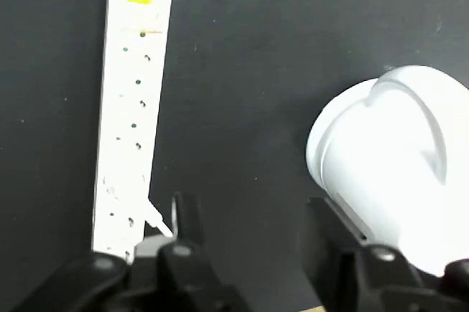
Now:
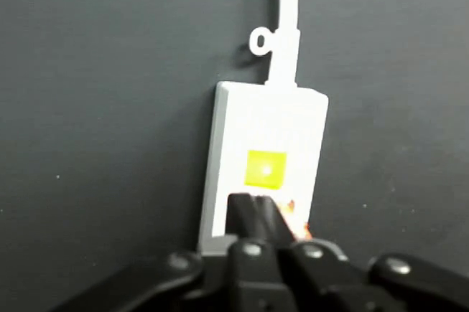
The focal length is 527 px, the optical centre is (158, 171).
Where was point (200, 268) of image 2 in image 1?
on the gripper
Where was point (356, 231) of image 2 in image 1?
[210, 38]
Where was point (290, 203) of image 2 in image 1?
[156, 16]
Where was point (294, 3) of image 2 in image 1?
out of view
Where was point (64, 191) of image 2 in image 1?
[11, 9]
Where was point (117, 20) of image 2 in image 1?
out of view
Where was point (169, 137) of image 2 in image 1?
out of view
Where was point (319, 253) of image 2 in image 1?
on the gripper
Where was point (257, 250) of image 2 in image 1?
on the gripper
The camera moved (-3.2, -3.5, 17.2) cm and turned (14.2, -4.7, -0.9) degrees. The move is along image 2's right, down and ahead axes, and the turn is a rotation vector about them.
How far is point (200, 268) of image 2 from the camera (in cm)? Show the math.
Same point in image 1: it moves with the camera, so can't triangulate
Depth by eye ≈ 12.5 cm
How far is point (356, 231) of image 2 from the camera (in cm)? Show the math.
Same point in image 1: (210, 38)
Lens distortion: small
Corrected for the turn = (210, 38) rotated by (-14.2, 4.7, 0.9) degrees = (253, 172)
Disparity in x = 253 − 356 = -103 px
Pixels from centre = 253 − 158 = 95 px
Depth = (focal length × move right − pixels from centre × move ahead) ÷ disparity = (527 × (-3.2) − 95 × 17.2) ÷ (-103) = (-1686.4 − 1634) ÷ (-103) = -3320.4 ÷ (-103) = 32.2 cm
